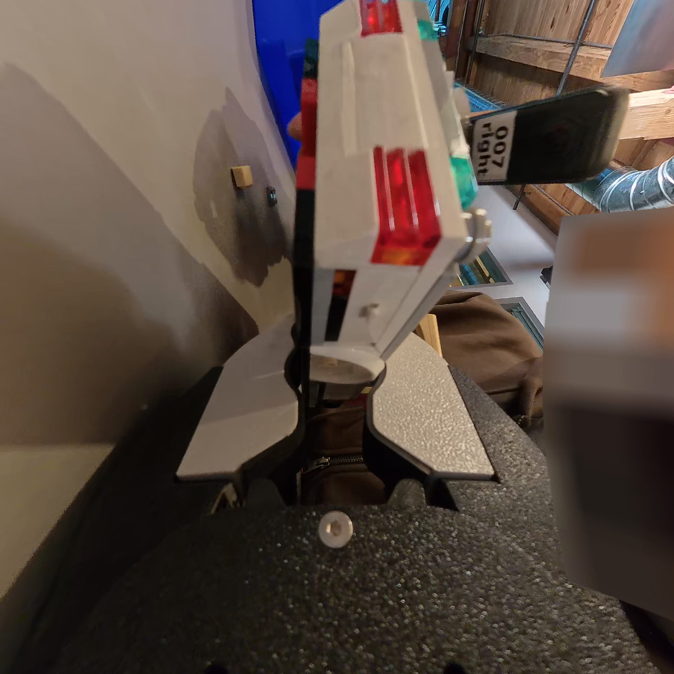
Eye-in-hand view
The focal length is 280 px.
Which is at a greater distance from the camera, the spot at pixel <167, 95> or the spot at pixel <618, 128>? the spot at pixel <618, 128>
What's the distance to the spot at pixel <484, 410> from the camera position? 77 mm
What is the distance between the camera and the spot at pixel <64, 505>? 57 mm
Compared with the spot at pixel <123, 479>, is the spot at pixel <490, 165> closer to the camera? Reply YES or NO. NO
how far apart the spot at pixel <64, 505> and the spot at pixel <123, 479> 11 mm
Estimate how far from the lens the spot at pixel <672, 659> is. 170 mm
